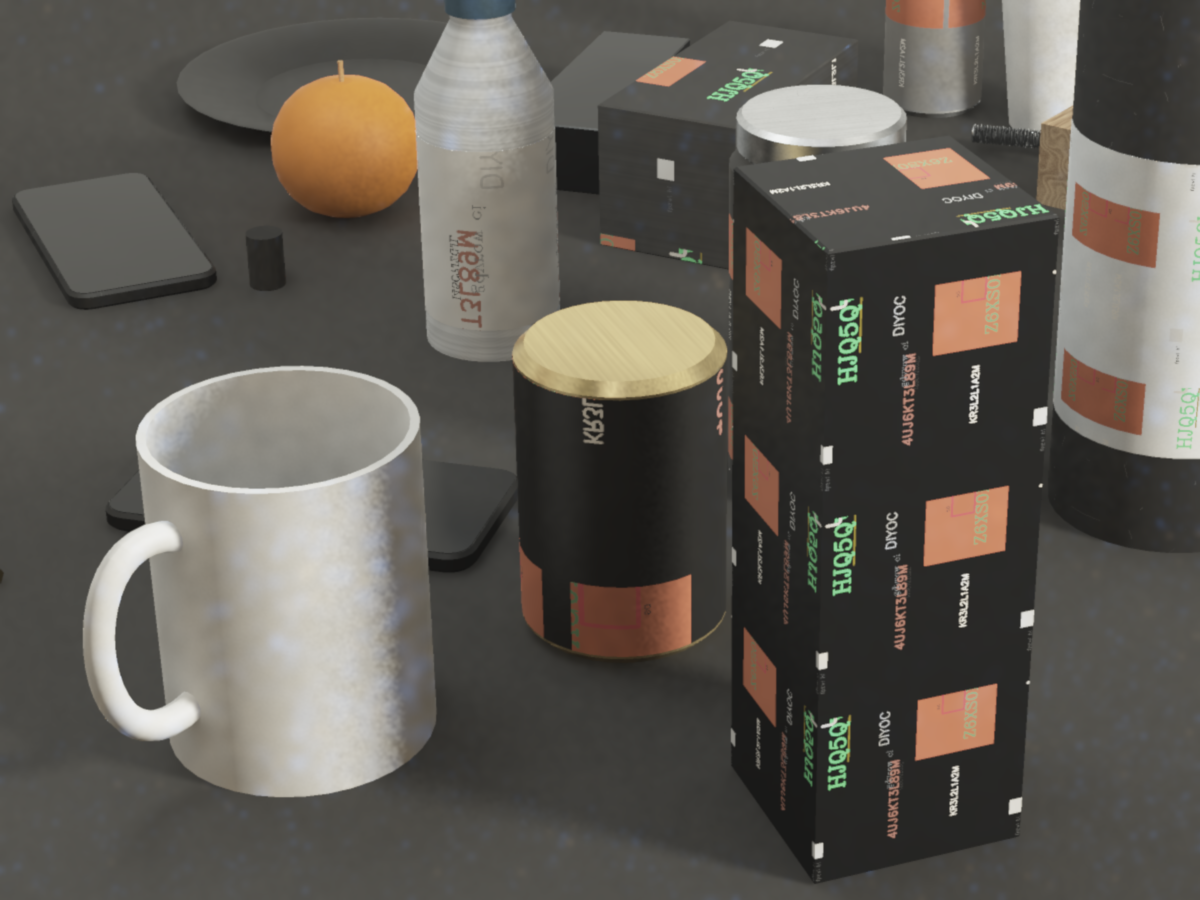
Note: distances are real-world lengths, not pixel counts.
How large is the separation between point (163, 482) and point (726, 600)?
0.753ft

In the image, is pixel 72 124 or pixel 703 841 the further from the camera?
pixel 72 124

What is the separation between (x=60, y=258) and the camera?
1.238m

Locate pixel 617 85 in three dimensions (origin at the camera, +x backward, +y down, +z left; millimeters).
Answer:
(-1360, -189, -9)

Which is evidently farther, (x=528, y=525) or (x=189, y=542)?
(x=528, y=525)

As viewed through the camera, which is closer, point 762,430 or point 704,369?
point 762,430

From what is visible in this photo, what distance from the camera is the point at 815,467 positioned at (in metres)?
0.746

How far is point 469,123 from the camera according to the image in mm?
1097

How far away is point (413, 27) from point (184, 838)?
779 millimetres

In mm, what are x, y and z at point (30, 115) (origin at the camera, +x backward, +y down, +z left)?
(-1440, -184, 313)

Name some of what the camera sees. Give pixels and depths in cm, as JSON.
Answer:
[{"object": "bottle", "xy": [486, 184], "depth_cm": 110.9}, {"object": "mug", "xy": [278, 582], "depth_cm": 81.8}]

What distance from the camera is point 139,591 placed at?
97.5 centimetres

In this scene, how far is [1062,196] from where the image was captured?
128.7 cm

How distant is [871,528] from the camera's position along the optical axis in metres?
0.755

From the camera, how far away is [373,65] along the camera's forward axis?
1.491 meters

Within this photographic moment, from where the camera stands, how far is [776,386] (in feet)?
2.509

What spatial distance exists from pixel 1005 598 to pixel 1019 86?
2.108 feet

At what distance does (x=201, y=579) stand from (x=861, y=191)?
0.242 metres
